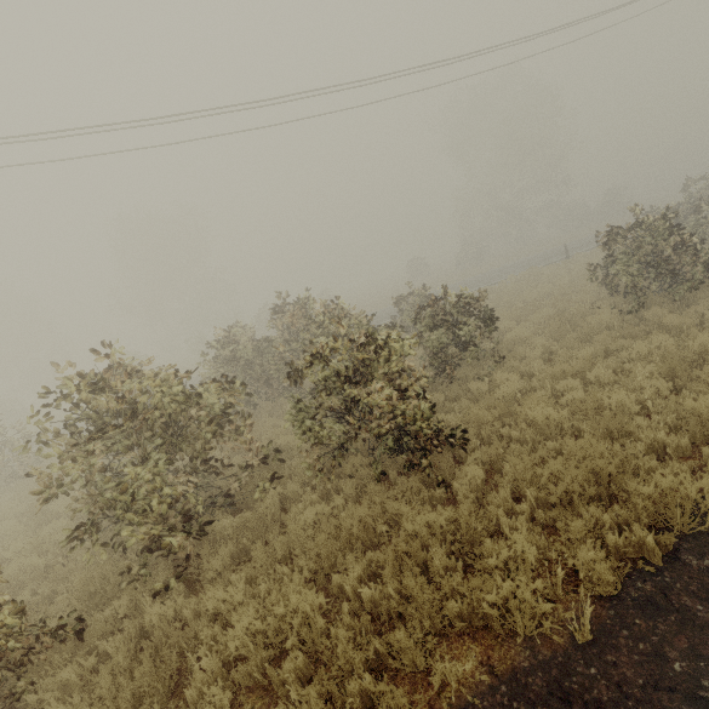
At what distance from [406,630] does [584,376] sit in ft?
21.3

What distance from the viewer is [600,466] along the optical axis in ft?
15.7

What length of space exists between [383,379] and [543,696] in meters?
4.15

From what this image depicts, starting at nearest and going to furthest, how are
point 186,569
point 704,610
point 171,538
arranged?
point 704,610 → point 171,538 → point 186,569

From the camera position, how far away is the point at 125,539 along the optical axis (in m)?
6.69

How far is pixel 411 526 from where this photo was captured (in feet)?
16.1

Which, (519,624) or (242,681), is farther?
(242,681)

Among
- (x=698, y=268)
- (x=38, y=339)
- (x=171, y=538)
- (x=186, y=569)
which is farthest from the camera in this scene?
(x=38, y=339)

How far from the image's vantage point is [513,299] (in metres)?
17.8

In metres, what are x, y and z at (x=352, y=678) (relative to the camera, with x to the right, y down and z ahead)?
(-0.02, 3.25, 3.87)

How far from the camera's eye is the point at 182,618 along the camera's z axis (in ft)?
17.9

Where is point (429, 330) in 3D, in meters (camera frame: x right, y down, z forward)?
(1.96, -0.62, 10.04)

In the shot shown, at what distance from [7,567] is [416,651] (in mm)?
8890

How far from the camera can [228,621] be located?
514 cm

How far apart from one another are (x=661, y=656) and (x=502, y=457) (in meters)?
3.33

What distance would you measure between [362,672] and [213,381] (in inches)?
208

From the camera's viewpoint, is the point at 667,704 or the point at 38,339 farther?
the point at 38,339

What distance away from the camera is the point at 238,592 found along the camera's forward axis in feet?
16.9

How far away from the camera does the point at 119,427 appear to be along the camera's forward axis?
593cm

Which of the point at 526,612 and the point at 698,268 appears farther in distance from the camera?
the point at 698,268

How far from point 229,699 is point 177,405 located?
4.34 metres

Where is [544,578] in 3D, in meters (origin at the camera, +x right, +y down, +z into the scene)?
(2.01, 2.37, 4.03)
